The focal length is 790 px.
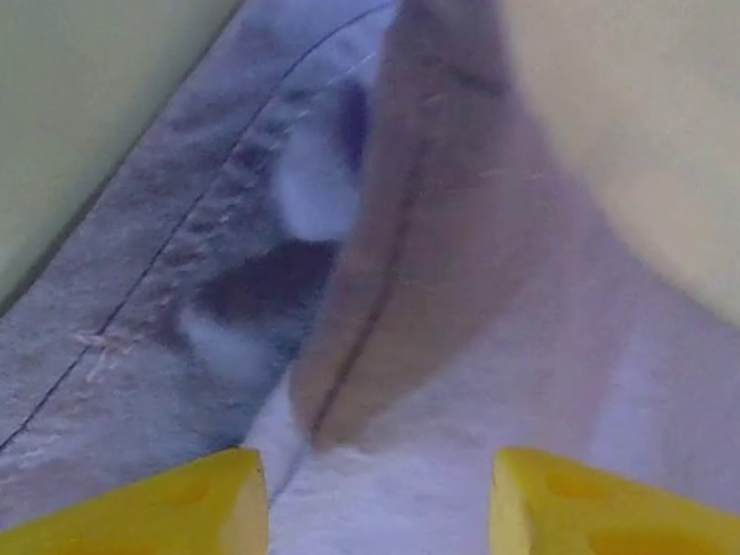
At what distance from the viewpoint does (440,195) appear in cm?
13.2

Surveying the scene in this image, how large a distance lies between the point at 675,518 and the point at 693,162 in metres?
0.10

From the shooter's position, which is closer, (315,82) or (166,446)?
(315,82)

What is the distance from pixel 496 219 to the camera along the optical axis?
0.14 metres

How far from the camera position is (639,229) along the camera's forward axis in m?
0.16

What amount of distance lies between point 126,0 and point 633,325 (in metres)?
0.14

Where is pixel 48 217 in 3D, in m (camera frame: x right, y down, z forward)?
(-0.041, -0.008, 0.098)

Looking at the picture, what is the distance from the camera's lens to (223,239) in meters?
0.11

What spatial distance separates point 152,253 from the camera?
0.11 m

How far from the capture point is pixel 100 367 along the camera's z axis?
0.12 metres

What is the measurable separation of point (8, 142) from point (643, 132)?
0.348 ft

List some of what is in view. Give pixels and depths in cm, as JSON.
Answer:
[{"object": "cloth", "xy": [524, 321], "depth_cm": 16.5}]

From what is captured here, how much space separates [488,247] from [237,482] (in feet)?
0.25

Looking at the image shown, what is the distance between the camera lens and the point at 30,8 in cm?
8.1

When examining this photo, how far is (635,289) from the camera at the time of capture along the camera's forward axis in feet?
0.57

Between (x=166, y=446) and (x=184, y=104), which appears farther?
(x=166, y=446)

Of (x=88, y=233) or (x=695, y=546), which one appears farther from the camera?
(x=88, y=233)

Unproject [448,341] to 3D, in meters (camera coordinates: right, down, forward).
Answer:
(0.015, 0.012, 0.156)
